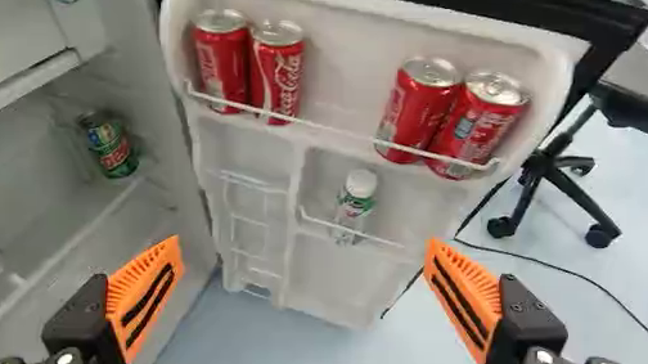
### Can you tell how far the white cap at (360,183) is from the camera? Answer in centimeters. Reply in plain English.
Its depth is about 41.0 cm.

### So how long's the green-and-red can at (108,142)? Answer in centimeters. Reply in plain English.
around 12.3 cm

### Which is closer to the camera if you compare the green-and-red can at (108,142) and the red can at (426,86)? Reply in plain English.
It looks like the red can is nearer.

